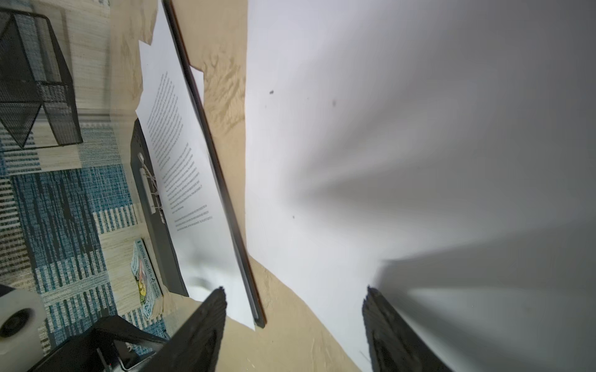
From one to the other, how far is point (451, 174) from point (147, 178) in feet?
1.486

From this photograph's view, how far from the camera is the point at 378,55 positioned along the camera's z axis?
83 mm

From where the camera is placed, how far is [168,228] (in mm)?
367

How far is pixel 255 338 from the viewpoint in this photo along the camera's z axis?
214 mm

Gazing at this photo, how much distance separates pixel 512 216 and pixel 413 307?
52 millimetres

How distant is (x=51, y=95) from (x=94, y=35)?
0.168 meters

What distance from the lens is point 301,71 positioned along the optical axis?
0.358 ft

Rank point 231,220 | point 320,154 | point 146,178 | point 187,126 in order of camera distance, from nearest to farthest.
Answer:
point 320,154, point 231,220, point 187,126, point 146,178

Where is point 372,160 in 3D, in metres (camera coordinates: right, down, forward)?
(0.034, -0.009, 0.093)

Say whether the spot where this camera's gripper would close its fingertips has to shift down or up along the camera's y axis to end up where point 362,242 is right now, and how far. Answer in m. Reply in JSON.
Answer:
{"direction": "up", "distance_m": 0.023}

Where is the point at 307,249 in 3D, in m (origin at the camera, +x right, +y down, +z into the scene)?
(0.008, 0.039, 0.133)

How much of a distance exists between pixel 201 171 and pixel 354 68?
181mm

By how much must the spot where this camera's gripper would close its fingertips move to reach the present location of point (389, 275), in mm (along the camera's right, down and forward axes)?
(45, -10, 4)

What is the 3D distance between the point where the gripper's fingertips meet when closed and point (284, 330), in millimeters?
100

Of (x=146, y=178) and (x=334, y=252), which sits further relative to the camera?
(x=146, y=178)

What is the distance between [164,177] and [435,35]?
0.349 metres

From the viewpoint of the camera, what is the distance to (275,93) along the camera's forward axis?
0.412 ft

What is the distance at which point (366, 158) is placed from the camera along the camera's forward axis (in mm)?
95

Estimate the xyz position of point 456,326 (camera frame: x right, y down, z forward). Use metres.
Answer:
(0.063, 0.053, 0.082)

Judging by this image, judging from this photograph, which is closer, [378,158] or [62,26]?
[378,158]

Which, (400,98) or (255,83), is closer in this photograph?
(400,98)

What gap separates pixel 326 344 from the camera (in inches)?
5.47

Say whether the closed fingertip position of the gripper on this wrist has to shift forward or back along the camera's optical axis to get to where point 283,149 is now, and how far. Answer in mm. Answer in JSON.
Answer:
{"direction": "forward", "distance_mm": 36}

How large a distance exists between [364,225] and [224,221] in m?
0.143

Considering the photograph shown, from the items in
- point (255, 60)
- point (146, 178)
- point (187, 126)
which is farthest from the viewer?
point (146, 178)

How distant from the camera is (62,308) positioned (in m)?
0.599

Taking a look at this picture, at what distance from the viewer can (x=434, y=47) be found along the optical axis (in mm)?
70
